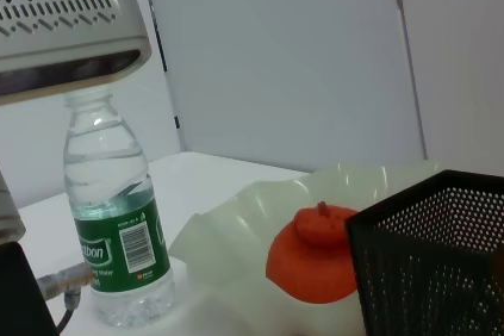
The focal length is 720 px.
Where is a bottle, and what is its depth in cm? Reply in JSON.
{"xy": [109, 184], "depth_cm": 49.2}
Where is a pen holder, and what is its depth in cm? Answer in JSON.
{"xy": [449, 253], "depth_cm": 27.4}
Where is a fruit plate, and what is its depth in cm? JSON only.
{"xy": [222, 244], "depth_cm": 52.6}
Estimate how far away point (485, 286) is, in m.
0.267
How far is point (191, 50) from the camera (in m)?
0.906
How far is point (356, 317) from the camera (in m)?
0.377
